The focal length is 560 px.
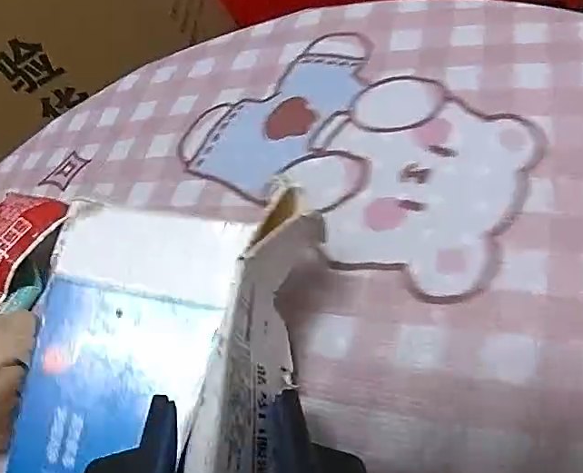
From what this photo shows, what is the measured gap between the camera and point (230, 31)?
1053 millimetres

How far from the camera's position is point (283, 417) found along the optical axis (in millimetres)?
108

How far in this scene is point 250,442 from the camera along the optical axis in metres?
0.12

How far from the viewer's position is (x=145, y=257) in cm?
14.4

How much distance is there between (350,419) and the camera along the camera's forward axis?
133 mm

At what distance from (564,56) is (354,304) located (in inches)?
4.39

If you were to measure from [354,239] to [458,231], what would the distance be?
0.03 metres

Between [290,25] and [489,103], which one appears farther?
[290,25]

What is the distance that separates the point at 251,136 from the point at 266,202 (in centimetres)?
3.4

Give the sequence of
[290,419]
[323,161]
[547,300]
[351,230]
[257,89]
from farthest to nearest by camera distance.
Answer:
[257,89] > [323,161] > [351,230] > [547,300] > [290,419]

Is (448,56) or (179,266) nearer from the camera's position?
(179,266)

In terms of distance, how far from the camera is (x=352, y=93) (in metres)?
0.20

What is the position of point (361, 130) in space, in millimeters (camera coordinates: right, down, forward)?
(24, -36, 187)

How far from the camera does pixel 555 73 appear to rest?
0.17m

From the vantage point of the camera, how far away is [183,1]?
2.871ft

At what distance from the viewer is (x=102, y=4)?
0.74 metres

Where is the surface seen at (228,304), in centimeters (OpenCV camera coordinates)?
(-1.4, 1.6, 12.8)

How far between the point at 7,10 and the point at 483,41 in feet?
2.51

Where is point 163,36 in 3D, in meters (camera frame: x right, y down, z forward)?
(-0.189, -0.308, 0.802)

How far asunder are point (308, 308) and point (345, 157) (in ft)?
0.18

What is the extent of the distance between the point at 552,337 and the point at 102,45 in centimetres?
82.0

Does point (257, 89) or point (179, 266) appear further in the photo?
point (257, 89)

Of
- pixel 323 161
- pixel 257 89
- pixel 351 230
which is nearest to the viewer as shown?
pixel 351 230
